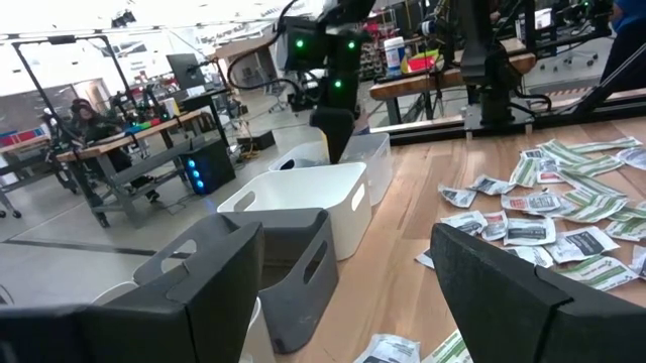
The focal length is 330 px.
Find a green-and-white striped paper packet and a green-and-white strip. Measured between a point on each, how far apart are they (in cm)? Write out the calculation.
Green-and-white striped paper packet: pixel (604, 164), depth ≈ 45.7 cm
Green-and-white strip: pixel (627, 142), depth ≈ 50.1 cm
Offset across the image ≈ 8.2 cm
Depth offset = 50.1 − 45.7 = 4.4 cm
Distance = √(offset across the image² + depth offset²) = √(8.2² + 4.4²) = 9.3 cm
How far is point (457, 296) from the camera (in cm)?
9.0
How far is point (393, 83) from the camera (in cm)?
179.8
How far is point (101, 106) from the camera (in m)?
3.23
